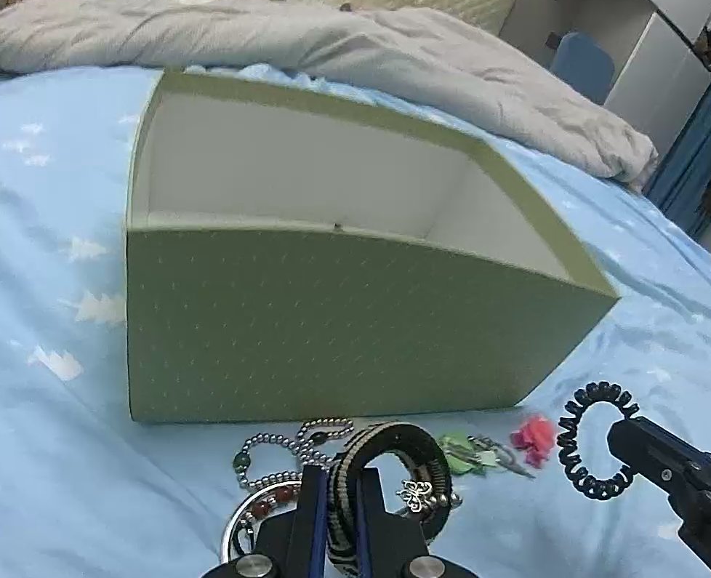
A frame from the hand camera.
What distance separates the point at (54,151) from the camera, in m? 0.337 m
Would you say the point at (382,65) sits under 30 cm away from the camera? no
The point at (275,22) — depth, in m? 0.635 m
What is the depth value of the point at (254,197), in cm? 32.3 cm
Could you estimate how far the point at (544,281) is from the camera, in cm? 19.7 cm
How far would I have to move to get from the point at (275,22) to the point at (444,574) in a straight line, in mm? 764 mm
